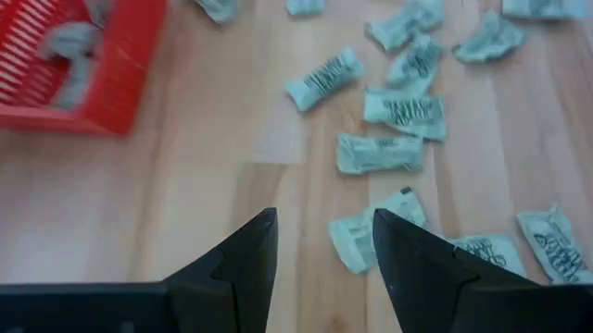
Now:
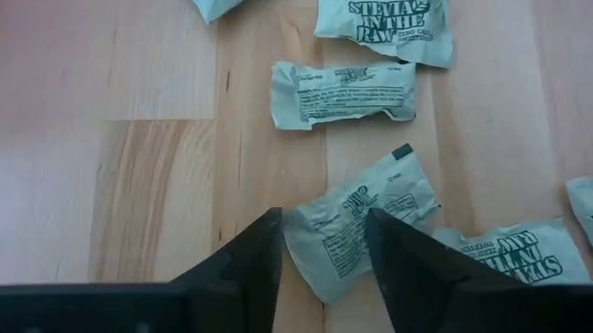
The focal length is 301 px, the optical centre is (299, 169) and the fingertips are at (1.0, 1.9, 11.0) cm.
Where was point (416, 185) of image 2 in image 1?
[414, 210]
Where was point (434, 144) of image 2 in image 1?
[433, 186]
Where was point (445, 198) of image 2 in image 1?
[440, 217]
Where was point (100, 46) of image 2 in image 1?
[239, 120]
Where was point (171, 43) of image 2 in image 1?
[278, 120]
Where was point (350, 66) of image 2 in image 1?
[383, 137]
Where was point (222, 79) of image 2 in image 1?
[307, 141]
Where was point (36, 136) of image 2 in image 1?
[200, 170]
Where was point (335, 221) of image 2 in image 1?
[369, 228]
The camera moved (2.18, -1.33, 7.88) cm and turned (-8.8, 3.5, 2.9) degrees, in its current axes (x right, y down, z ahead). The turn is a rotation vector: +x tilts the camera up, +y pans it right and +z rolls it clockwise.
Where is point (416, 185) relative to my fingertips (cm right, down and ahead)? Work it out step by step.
In image 1: (414, 210)
Lens distortion: small
With the camera's turn undone = (414, 210) rotated by (8.8, -3.5, -2.9) degrees = (393, 158)
Disparity in y = 158 − 185 = -27 px
Pixels from centre = 158 − 169 = -11 px
Depth = (focal length × move down − pixels from centre × move ahead) / disparity = (301 × (-1.33) − (-11) × 7.88) / (-27) = (-400.33 − (-86.68)) / (-27) = -313.65 / (-27) = 11.6 cm
Right of the camera = (x − centre x) × depth / focal length = (416 − 299) × 11.6 / 301 = 4.5 cm
Down from the camera = (y − centre y) × depth / focal length = (185 − 169) × 11.6 / 301 = 0.6 cm
From the fingertips = (right, down, depth) − fingertips = (4.5, 0.6, 11.6) − (1.0, 1.9, 11.0) = (3.5, -1.3, 0.6) cm
Between the fingers? maybe
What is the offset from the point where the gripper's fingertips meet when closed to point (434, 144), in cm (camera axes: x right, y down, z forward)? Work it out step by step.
In image 1: (433, 186)
Lens distortion: small
With the camera's turn undone = (433, 186) rotated by (8.8, -3.5, -2.9) degrees = (412, 134)
Disparity in x = 412 − 434 = -22 px
Pixels from centre = 412 − 299 = 113 px
Depth = (focal length × move right − pixels from centre × move ahead) / disparity = (301 × 2.18 − 113 × 7.88) / (-22) = (656.18 − 890.44) / (-22) = -234.26 / (-22) = 10.6 cm
Right of the camera = (x − centre x) × depth / focal length = (434 − 299) × 10.6 / 301 = 4.8 cm
Down from the camera = (y − centre y) × depth / focal length = (144 − 169) × 10.6 / 301 = -0.9 cm
From the fingertips = (right, down, depth) − fingertips = (4.8, -0.9, 10.6) − (1.0, 1.9, 11.0) = (3.8, -2.8, -0.4) cm
Between the fingers? no
